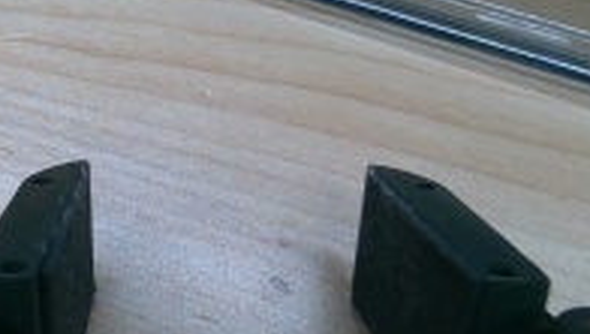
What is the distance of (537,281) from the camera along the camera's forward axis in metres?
0.073

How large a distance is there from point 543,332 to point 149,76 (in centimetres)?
8.4

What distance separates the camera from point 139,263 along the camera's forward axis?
106 mm

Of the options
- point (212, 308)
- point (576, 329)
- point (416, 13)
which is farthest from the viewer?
point (416, 13)

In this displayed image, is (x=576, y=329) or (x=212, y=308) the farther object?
(x=212, y=308)

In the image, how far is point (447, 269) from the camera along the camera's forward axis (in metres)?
0.077

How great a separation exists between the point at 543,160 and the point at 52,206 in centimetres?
9.2

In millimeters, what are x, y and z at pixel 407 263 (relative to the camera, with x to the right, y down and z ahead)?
(14, 12, 86)

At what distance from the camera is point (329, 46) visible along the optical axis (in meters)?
0.138

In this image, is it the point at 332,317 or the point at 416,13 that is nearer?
the point at 332,317

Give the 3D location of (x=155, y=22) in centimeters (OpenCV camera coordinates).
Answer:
(-2.9, -3.0, 13.5)

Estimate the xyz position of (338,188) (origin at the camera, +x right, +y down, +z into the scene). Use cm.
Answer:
(0.7, 0.4, 12.1)

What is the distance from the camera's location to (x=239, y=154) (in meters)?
0.121

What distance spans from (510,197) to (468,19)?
42 millimetres

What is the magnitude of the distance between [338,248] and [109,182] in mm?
42

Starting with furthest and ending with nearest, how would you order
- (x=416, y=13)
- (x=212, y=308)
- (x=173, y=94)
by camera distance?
1. (x=416, y=13)
2. (x=173, y=94)
3. (x=212, y=308)

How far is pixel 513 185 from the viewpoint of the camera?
0.127 m

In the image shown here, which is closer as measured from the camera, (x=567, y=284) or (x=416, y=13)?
(x=567, y=284)

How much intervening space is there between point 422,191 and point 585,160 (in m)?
0.055

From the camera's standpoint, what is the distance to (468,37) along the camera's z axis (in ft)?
0.475

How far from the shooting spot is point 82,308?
92mm

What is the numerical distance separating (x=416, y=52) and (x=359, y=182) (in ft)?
0.113

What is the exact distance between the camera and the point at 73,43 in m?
0.129
